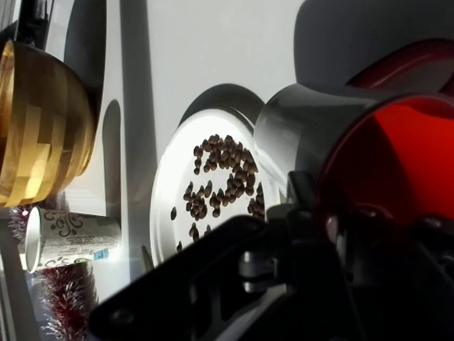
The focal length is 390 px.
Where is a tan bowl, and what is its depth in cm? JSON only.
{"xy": [42, 120], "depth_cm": 62.8}
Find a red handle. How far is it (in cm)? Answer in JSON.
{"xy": [427, 51], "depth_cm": 21.3}
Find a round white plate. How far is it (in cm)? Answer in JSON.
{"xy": [212, 121], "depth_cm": 40.6}
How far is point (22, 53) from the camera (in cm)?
64.5
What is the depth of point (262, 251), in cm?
12.0
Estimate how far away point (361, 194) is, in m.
0.21
